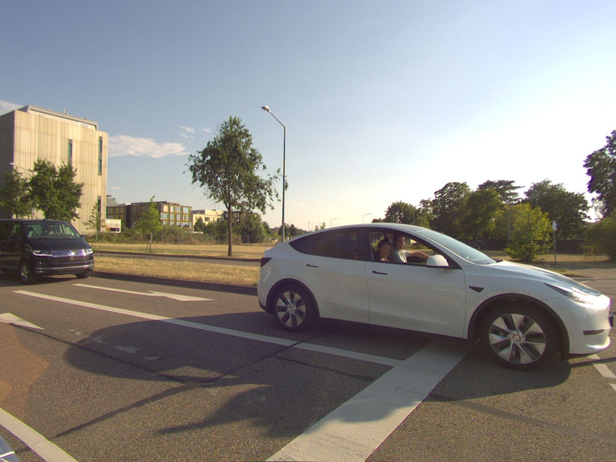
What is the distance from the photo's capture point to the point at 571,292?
4392 millimetres

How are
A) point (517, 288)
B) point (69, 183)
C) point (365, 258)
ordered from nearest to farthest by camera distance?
point (517, 288), point (365, 258), point (69, 183)

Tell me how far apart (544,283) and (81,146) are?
89.5 m

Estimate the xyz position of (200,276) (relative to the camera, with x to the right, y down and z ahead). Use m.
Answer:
(-3.11, 1.28, 10.89)

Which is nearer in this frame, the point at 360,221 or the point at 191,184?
the point at 360,221

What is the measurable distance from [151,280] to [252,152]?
2003 centimetres

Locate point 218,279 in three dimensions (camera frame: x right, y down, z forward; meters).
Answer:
(-2.42, 1.28, 10.26)

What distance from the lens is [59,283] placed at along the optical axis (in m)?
10.6

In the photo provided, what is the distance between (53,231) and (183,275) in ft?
17.8

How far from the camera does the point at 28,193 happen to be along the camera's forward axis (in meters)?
42.8

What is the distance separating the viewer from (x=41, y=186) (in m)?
43.3

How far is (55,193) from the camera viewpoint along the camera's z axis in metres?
44.1

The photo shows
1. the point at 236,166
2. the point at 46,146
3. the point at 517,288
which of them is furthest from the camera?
the point at 46,146

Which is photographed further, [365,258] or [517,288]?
[365,258]

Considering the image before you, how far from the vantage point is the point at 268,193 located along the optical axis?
94.3 ft

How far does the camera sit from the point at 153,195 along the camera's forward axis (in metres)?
35.5

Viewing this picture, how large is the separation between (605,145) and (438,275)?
7235 cm

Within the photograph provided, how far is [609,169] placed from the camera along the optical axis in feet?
200

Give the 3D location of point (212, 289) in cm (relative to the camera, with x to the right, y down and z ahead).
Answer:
(-243, 144, 964)

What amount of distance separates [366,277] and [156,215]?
3395cm

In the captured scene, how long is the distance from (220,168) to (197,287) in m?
22.2

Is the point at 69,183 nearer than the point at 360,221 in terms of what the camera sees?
No

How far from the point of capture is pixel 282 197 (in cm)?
2769
